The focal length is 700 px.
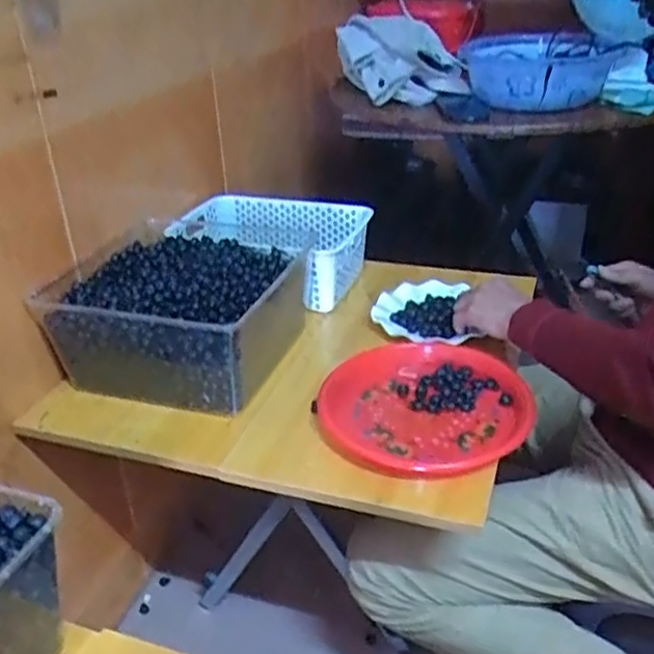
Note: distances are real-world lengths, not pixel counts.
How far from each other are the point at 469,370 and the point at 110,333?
1.513 feet

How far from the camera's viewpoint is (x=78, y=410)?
0.895 meters

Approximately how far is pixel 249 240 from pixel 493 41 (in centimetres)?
55.8

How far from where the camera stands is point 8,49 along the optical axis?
2.627ft

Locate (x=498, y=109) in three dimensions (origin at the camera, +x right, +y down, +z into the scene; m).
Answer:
(0.304, -0.385, 1.230)

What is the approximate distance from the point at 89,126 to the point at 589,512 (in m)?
1.090

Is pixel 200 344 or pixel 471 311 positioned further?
pixel 471 311

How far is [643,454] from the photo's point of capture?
832 mm

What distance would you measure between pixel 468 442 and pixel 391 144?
1.228 meters

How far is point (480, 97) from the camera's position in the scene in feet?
4.079

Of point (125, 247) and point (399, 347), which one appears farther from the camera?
point (125, 247)

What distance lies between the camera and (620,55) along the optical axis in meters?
1.210

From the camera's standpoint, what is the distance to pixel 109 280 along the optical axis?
0.976 meters

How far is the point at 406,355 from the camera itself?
950mm

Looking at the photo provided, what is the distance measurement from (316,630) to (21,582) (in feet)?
2.440

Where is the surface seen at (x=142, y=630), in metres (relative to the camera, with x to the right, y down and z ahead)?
(-0.315, 0.518, 1.187)

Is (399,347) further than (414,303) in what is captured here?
No

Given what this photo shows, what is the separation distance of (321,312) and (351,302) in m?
0.103

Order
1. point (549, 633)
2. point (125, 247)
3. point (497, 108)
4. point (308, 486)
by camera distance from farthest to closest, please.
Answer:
1. point (497, 108)
2. point (125, 247)
3. point (549, 633)
4. point (308, 486)

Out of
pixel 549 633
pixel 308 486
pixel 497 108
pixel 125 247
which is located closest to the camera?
pixel 308 486

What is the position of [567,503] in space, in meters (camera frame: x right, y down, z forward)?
(0.284, 0.209, 0.821)

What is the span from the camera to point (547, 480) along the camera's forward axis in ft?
2.792

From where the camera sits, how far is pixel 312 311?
3.559ft
